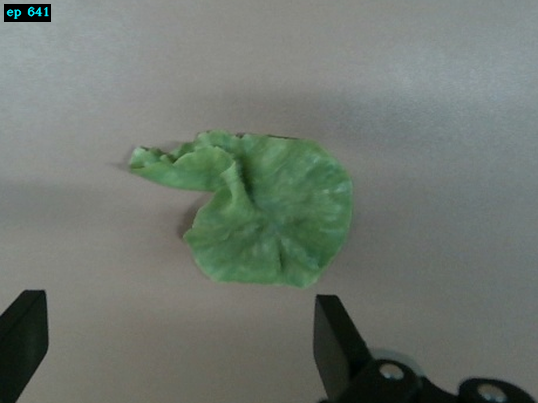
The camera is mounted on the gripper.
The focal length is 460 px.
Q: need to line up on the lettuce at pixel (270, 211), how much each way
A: 5.0 centimeters right; 0.5 centimeters up
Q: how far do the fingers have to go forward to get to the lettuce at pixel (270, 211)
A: 14.0 centimeters
